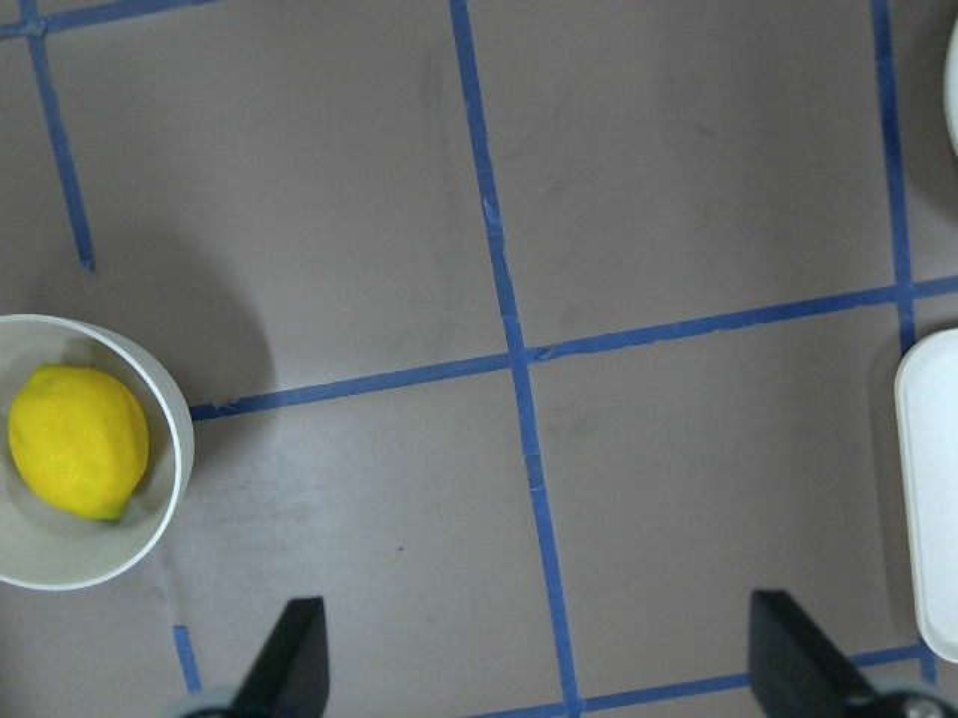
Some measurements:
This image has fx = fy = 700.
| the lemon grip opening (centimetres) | 8.1 |
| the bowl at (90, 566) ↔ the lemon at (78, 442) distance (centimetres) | 7.2 |
